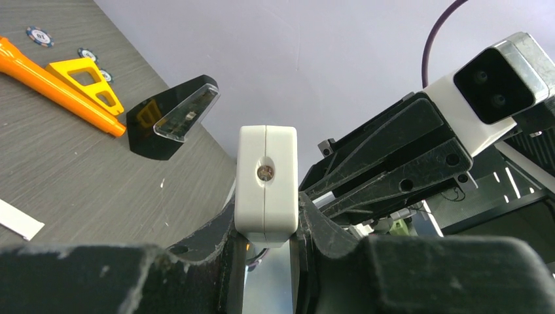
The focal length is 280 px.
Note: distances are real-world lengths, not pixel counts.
**Question:** So how far is pixel [534, 26] from pixel [472, 144]?
**Answer:** 74.3 centimeters

**Question:** Figure out whether pixel [472, 144] or pixel [232, 12] is nearer the camera.
**Answer:** pixel [472, 144]

**Question:** Estimate the camera's range to pixel [534, 26].
**Answer:** 66.8 centimeters

**Question:** is pixel [393, 74] behind pixel [472, 89] depth-wise
True or false?
**Answer:** true

**Question:** What's the depth of pixel [17, 242] in this frame?
**Answer:** 33.6 centimeters

**Question:** What distance is pixel [545, 108] from the camera at?
**Answer:** 16.0 centimeters

**Question:** How far is it from pixel [472, 89] over to pixel [545, 108]?
**Answer:** 3.9 centimeters

**Question:** How far would I have to move to get from pixel [393, 74] to pixel [232, 12] in a straight line?
**Answer:** 44.8 centimeters

